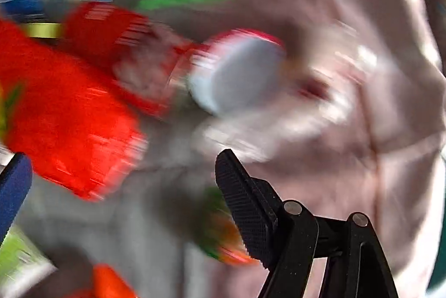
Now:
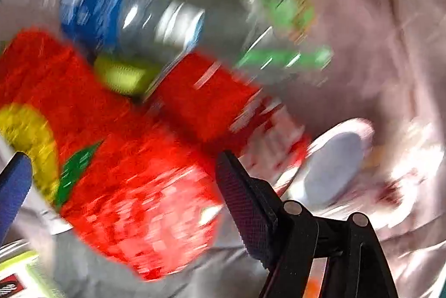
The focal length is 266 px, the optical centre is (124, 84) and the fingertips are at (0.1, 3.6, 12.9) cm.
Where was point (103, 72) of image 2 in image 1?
[32, 31]
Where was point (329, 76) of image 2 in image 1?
[231, 6]
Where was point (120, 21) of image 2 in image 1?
out of view
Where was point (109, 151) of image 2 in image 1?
[39, 83]
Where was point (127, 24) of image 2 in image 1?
out of view
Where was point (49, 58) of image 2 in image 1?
out of view
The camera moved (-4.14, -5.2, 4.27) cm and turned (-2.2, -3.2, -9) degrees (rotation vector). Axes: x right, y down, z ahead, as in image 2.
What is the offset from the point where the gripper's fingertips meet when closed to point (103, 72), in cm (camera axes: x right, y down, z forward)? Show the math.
In image 1: (32, 31)
Lens distortion: too large to triangulate
Depth ≈ 15.3 cm
Right of the camera = (x - centre x) · depth / focal length = (103 - 124) · 15.3 / 266 = -1.2 cm
Down from the camera = (y - centre y) · depth / focal length = (72 - 84) · 15.3 / 266 = -0.7 cm
From the fingertips = (right, down, depth) - fingertips = (-1.2, -0.7, 15.3) - (0.1, 3.6, 12.9) = (-1.3, -4.3, 2.4) cm
Between the fingers? no
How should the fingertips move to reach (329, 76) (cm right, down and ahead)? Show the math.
In image 1: (231, 6)
Lens distortion: too large to triangulate
Depth ≈ 15.9 cm
Right of the camera ≈ 15.7 cm
Down from the camera ≈ -0.6 cm
From the fingertips = (right, down, depth) - fingertips = (15.7, -0.6, 15.9) - (0.1, 3.6, 12.9) = (15.6, -4.2, 3.0) cm
Between the fingers? no
